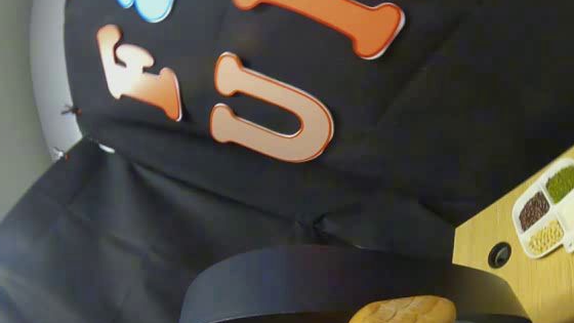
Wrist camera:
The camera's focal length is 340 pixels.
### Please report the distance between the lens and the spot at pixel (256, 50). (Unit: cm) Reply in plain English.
It's roughly 60.8 cm from the lens.

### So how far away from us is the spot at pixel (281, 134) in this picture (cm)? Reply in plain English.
It's 74.7 cm away.

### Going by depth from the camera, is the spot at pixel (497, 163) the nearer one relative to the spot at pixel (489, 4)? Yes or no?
No

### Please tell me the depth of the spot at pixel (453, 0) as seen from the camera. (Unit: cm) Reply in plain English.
I'd say 39.1 cm.

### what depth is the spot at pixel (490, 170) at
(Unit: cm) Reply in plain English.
Maybe 57.7 cm.

